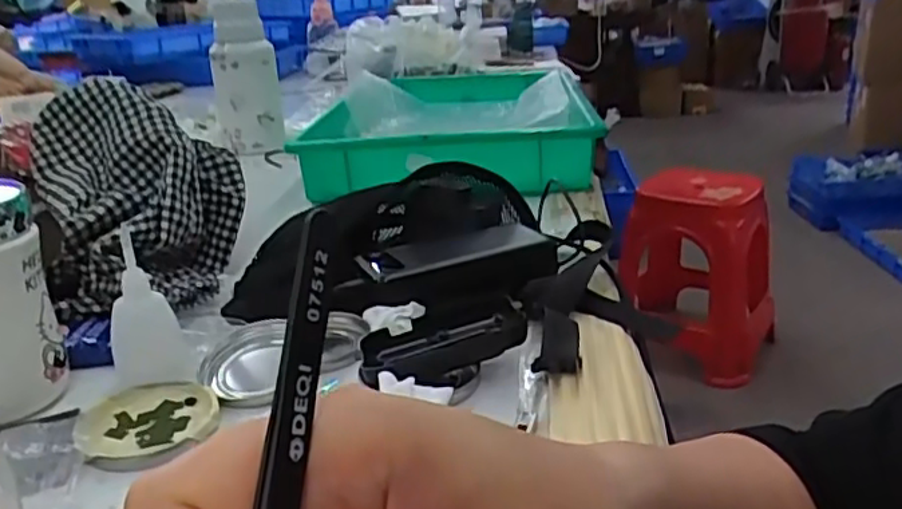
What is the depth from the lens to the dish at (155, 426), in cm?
45.4
